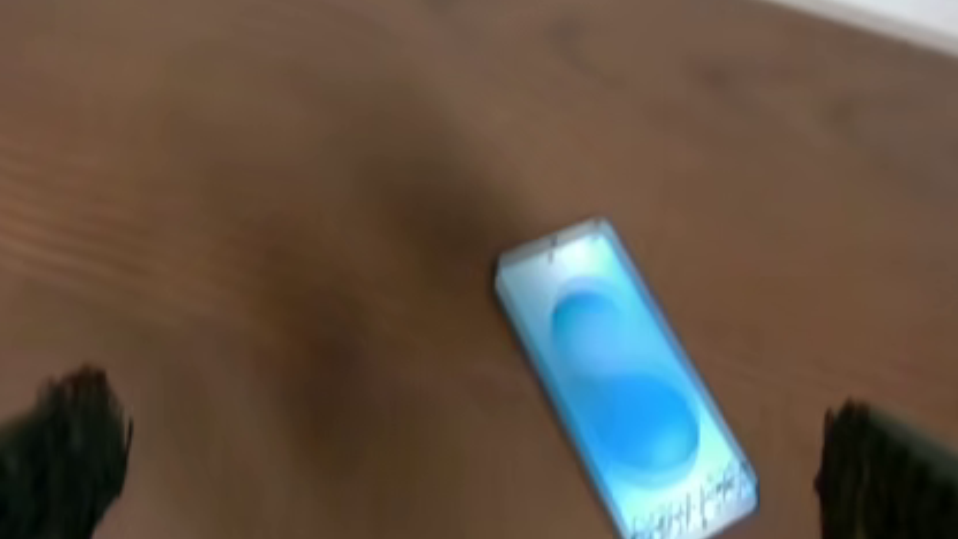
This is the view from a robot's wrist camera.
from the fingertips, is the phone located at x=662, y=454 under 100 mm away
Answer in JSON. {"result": false}
